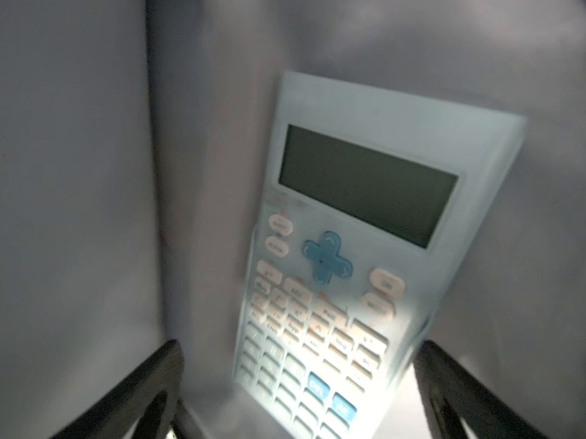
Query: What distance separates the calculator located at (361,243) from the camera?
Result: approx. 3.6 in
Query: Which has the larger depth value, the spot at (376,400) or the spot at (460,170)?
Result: the spot at (376,400)
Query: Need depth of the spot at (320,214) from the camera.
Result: approx. 3.8 in
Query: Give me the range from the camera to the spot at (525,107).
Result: approx. 2.8 in
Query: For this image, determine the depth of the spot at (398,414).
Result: approx. 4.6 in
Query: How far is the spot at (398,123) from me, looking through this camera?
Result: approx. 3.0 in
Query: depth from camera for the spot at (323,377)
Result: approx. 4.4 in
